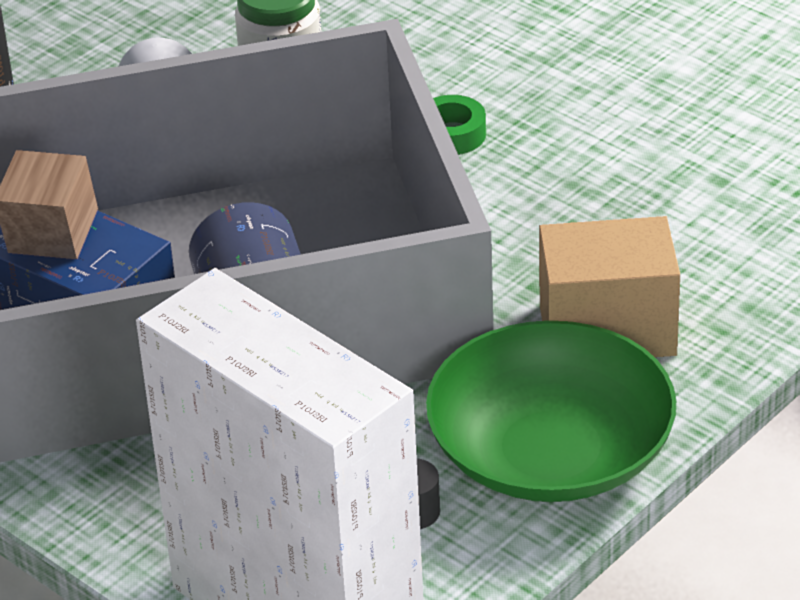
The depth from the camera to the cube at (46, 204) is 6 ft.
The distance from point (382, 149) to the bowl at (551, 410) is 1 ft.
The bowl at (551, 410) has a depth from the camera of 6 ft.
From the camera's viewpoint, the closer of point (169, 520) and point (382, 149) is point (169, 520).
